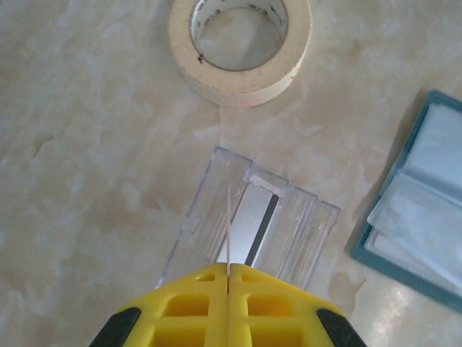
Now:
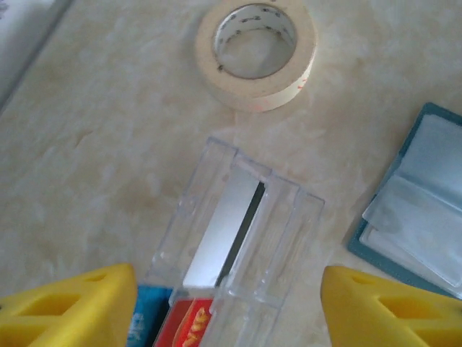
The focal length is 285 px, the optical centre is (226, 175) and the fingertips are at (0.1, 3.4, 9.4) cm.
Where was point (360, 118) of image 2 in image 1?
[360, 110]
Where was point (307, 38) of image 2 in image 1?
[300, 20]
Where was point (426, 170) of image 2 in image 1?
[432, 167]
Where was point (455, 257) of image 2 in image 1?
[460, 257]
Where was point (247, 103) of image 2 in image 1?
[235, 98]
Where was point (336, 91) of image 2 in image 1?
[332, 80]
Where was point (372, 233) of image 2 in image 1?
[377, 239]
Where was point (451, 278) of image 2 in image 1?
[459, 280]
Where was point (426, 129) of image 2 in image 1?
[431, 120]
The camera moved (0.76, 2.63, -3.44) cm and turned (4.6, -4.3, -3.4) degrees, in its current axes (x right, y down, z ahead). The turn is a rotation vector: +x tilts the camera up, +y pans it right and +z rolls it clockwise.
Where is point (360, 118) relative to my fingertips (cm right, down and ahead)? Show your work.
Same point in image 1: (360, 110)
Lens distortion: small
Corrected for the turn = (360, 110) rotated by (-4.6, 4.3, 3.4) degrees = (388, 140)
Shift in x = 388 - 360 = 28 px
Pixels from centre = 388 - 226 = 162 px
Depth = (focal length * move right - pixels from centre * move ahead) / shift = (285 * 0.76 - 162 * (-3.44)) / 28 = (216.6 - (-557.28)) / 28 = 773.88 / 28 = 27.6 cm
Right of the camera = (x - centre x) * depth / focal length = (360 - 226) * 27.6 / 285 = 13.0 cm
Down from the camera = (y - centre y) * depth / focal length = (118 - 175) * 27.6 / 285 = -5.5 cm
From the fingertips = (right, down, depth) - fingertips = (13.0, -5.5, 27.6) - (0.1, 3.4, 9.4) = (12.9, -8.9, 18.2) cm
Between the fingers? no
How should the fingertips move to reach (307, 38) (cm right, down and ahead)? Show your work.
Same point in image 1: (300, 20)
Lens distortion: small
Corrected for the turn = (300, 20) rotated by (-4.6, 4.3, 3.4) degrees = (328, 50)
Shift in x = 328 - 307 = 21 px
Pixels from centre = 328 - 226 = 102 px
Depth = (focal length * move right - pixels from centre * move ahead) / shift = (285 * 0.76 - 102 * (-3.44)) / 21 = (216.6 - (-350.88)) / 21 = 567.48 / 21 = 27.0 cm
Right of the camera: about 7.8 cm
Down from the camera: about -13.1 cm
From the fingertips = (right, down, depth) - fingertips = (7.8, -13.1, 27.0) - (0.1, 3.4, 9.4) = (7.7, -16.5, 17.6) cm
Between the fingers? no
